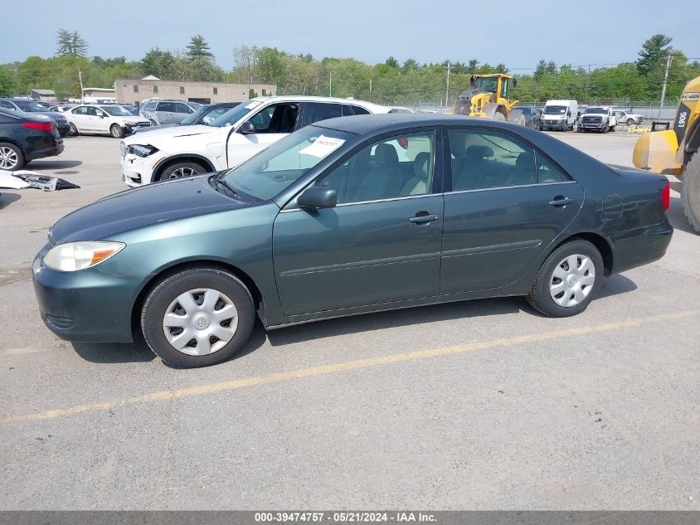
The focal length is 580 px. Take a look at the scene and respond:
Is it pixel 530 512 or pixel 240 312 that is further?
pixel 240 312

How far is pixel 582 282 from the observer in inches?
189

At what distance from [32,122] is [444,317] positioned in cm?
1154

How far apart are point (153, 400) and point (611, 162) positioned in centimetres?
1679

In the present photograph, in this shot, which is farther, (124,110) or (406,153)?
(124,110)

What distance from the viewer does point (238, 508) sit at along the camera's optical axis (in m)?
2.62

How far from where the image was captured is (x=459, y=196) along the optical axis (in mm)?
4278

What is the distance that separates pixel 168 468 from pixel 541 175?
342 cm

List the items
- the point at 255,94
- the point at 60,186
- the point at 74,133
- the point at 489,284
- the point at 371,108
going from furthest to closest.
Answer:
the point at 255,94 → the point at 74,133 → the point at 60,186 → the point at 371,108 → the point at 489,284

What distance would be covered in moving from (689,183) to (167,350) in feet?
23.5

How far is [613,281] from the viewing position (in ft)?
19.2

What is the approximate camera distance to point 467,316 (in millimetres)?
4868

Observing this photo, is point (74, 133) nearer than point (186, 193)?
No

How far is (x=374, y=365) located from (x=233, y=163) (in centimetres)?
564

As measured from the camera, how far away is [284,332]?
14.8ft

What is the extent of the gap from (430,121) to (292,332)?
1918 millimetres

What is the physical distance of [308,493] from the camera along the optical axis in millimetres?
2721

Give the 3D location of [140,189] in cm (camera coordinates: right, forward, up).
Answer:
(-173, 478, 60)

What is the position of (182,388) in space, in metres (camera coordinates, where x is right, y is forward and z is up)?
(-1.05, 3.65, -0.79)

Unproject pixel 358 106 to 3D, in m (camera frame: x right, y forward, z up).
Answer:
(0.13, 8.89, 2.39)

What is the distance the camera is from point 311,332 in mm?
4488

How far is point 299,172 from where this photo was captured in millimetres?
4152

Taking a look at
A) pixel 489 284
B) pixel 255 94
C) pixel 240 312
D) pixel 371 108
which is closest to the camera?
pixel 240 312
